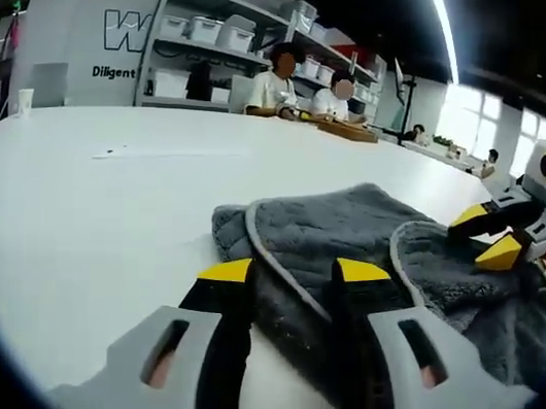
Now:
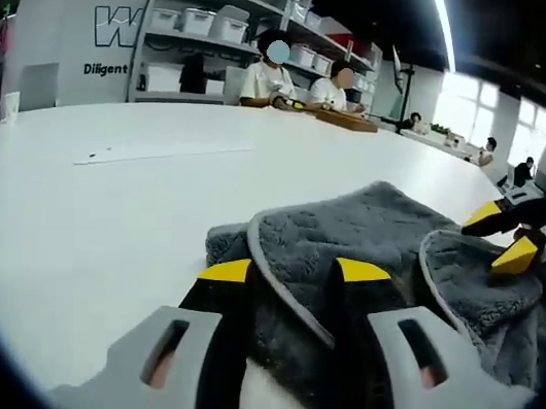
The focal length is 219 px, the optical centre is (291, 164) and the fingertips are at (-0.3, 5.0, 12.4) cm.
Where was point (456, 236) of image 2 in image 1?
[432, 227]
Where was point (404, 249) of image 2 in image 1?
[378, 237]
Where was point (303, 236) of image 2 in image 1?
[292, 221]
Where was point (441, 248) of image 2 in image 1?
[415, 237]
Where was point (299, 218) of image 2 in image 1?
[290, 208]
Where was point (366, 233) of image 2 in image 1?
[347, 223]
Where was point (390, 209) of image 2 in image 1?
[374, 207]
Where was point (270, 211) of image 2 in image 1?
[266, 200]
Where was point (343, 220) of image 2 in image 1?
[329, 212]
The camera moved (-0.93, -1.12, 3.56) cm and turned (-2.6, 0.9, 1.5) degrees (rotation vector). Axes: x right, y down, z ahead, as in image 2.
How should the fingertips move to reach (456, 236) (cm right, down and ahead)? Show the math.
In image 1: (432, 227)
Lens distortion: too large to triangulate
Depth ≈ 14.0 cm
Right of the camera ≈ 14.3 cm
Down from the camera ≈ 6.2 cm
Offset = (right, down, depth) - fingertips = (14.3, 6.2, 14.0) - (-0.3, 5.0, 12.4) = (14.6, 1.2, 1.6) cm
If I closed now, would that point be between the fingertips? no
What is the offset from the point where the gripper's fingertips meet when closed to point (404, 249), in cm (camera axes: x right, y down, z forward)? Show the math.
In image 1: (378, 237)
Lens distortion: too large to triangulate
Depth ≈ 14.0 cm
Right of the camera ≈ 8.6 cm
Down from the camera ≈ 6.5 cm
Offset = (right, down, depth) - fingertips = (8.6, 6.5, 14.0) - (-0.3, 5.0, 12.4) = (8.9, 1.5, 1.6) cm
If I closed now, would that point be between the fingertips? no
